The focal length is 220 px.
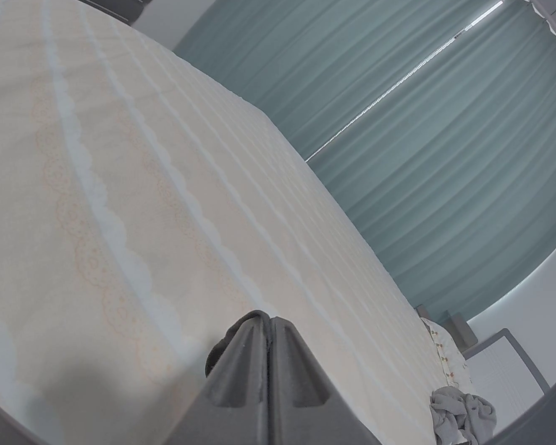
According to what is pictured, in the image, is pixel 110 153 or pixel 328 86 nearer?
pixel 110 153

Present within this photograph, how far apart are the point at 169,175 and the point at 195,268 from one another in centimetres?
8.9

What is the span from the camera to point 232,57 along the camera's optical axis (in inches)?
55.13

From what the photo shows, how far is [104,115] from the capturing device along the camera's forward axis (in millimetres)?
142

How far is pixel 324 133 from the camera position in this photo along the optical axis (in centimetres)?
133.3

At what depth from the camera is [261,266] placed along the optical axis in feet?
0.674

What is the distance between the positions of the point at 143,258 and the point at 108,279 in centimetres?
2.6

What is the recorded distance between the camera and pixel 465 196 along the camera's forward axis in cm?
115.1

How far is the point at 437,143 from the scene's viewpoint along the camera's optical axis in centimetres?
114.3

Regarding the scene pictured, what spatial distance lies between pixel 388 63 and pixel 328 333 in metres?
1.577

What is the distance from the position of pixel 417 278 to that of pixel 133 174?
1.680 metres

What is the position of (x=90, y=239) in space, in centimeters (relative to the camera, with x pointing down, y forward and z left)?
(1.0, 9.0, 9.7)

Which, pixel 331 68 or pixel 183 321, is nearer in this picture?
pixel 183 321

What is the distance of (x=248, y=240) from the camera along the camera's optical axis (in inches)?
8.44

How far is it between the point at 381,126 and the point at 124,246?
58.05 inches

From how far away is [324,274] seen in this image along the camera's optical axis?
32.0cm

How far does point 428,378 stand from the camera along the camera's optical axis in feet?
1.546

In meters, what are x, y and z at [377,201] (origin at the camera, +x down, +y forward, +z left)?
(-0.132, 1.330, -0.639)

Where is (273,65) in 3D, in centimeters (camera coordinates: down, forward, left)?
(-110.3, 132.2, 2.0)

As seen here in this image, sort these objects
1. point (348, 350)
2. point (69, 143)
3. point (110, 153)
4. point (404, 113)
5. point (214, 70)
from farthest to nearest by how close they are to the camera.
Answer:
1. point (214, 70)
2. point (404, 113)
3. point (348, 350)
4. point (110, 153)
5. point (69, 143)

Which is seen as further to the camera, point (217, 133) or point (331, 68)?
point (331, 68)

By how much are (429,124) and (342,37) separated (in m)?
0.807

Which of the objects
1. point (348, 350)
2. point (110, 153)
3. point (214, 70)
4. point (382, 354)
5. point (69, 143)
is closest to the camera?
point (69, 143)
